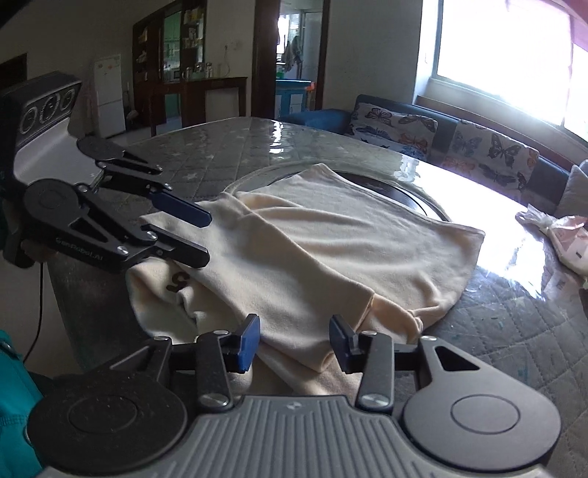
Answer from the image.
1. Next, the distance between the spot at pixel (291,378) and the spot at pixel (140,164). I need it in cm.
20.5 cm
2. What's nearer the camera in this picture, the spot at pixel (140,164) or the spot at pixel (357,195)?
the spot at pixel (140,164)
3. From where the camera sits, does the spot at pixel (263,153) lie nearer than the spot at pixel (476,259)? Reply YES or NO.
NO
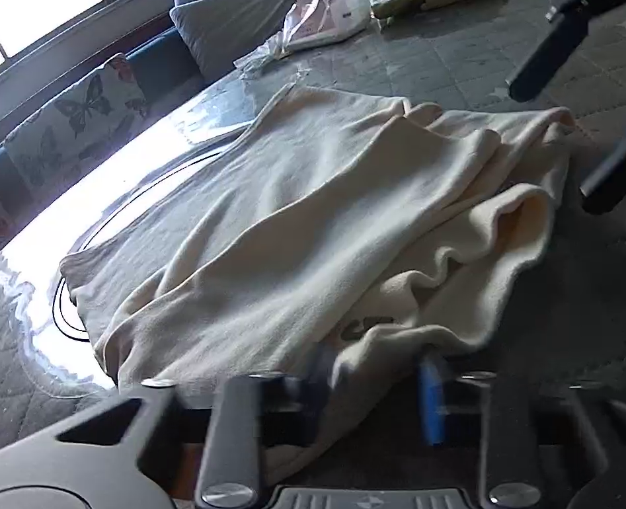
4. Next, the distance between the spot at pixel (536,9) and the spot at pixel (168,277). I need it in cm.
46.5 cm
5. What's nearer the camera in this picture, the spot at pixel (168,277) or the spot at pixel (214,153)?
the spot at pixel (168,277)
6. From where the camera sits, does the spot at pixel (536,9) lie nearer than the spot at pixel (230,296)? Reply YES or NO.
NO
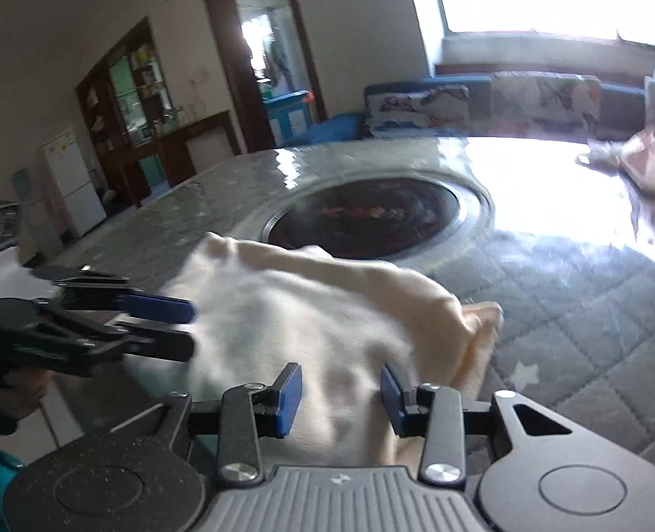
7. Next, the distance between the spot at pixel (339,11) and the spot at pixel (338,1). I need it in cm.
7.6 cm
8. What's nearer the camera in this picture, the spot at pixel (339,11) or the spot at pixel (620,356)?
the spot at pixel (620,356)
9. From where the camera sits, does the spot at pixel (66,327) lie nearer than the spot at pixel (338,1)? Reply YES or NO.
YES
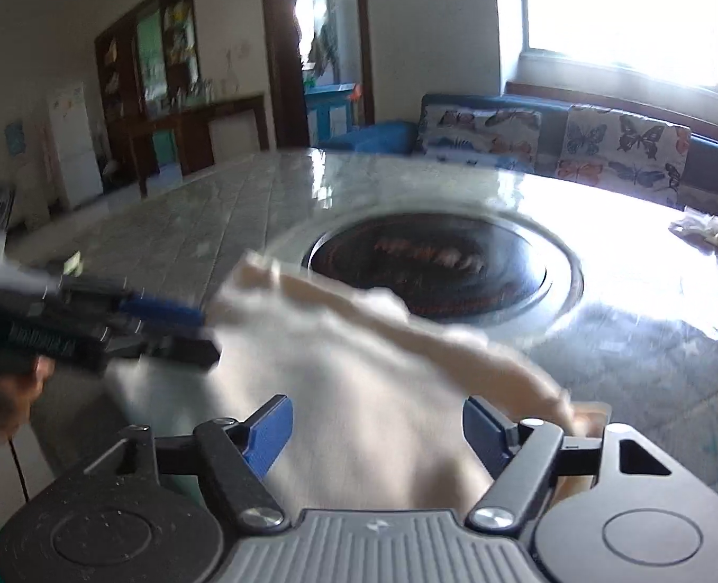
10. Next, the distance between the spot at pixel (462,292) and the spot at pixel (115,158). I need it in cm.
492.5 cm
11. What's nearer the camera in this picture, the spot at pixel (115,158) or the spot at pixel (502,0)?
the spot at pixel (502,0)
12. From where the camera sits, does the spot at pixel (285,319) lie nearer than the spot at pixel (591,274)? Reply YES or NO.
YES
